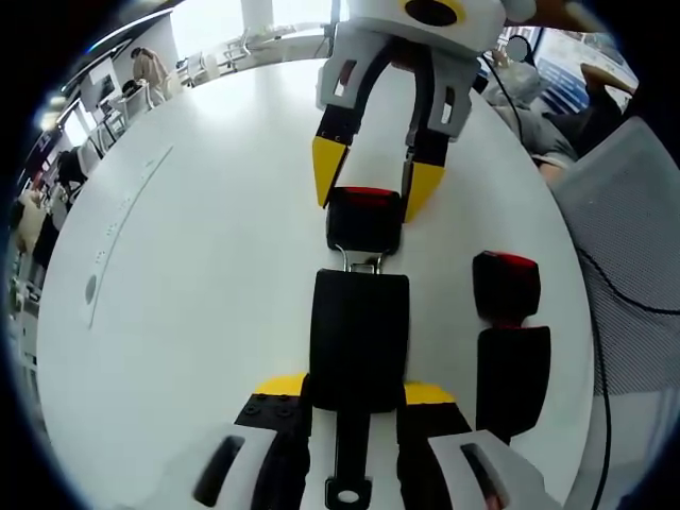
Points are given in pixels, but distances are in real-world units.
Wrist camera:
The distance from the spot at (322,281) to the spot at (428,287) is 75 millimeters.
From the spot at (458,230) to the spot at (265,162) it is 190 millimeters.
In the real scene, the spot at (435,200) and the spot at (261,396) are separated by 187 millimeters, point to point.
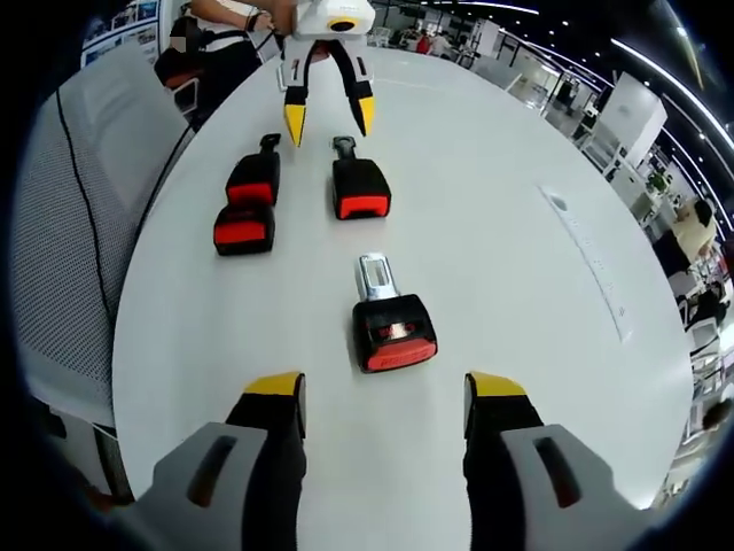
The distance from the spot at (289,239) to the spot at (319,440) is 163 millimeters.
From the spot at (549,243) to the spot at (517,326) it is 158 millimeters.
In the real scene, the spot at (416,247) and the spot at (485,343) are separated by 106 millimeters, point to point.
